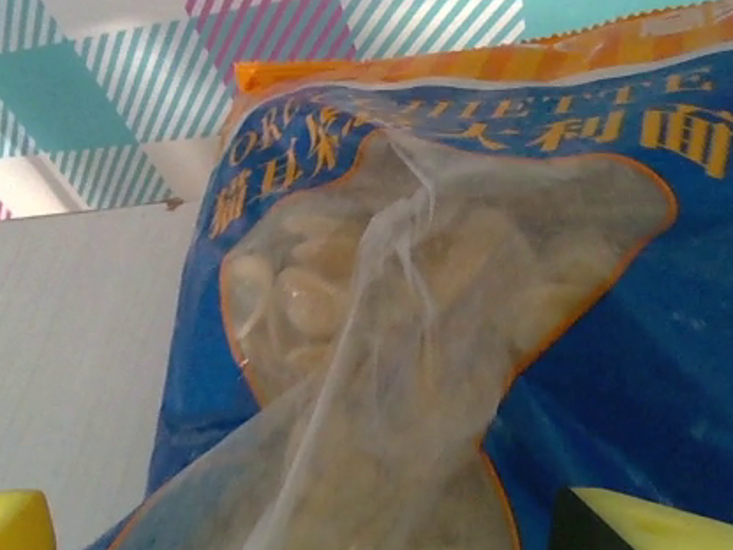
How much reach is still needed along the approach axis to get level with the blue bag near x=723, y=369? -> roughly 0.031 m
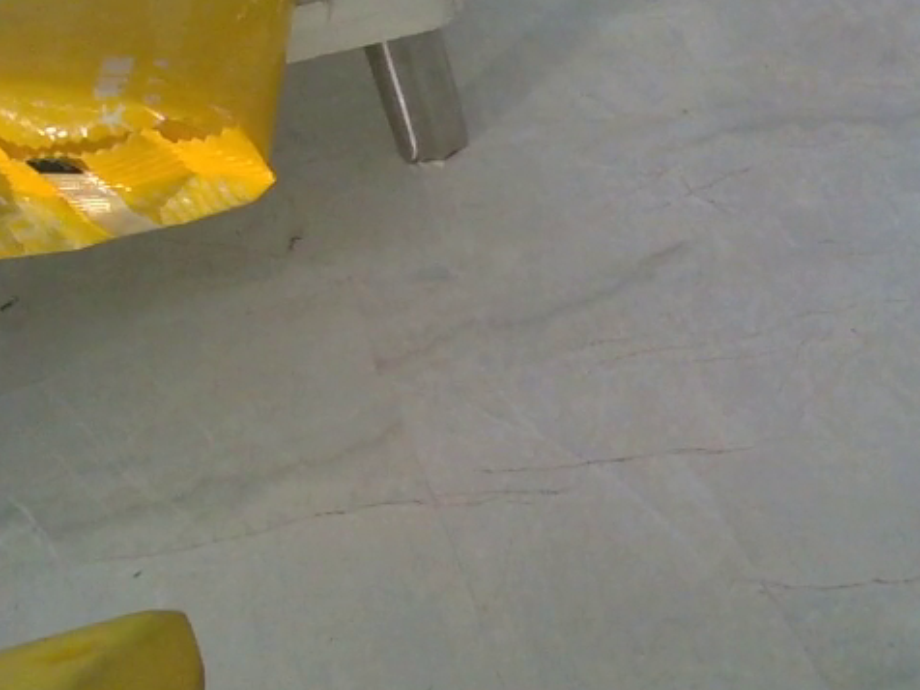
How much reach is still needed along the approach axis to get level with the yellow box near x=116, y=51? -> roughly 0.088 m
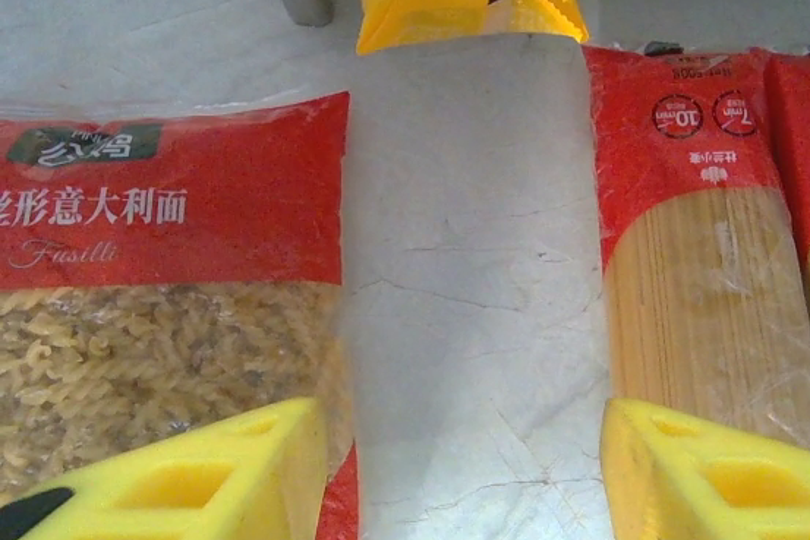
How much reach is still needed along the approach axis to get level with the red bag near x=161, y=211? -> roughly 0.113 m
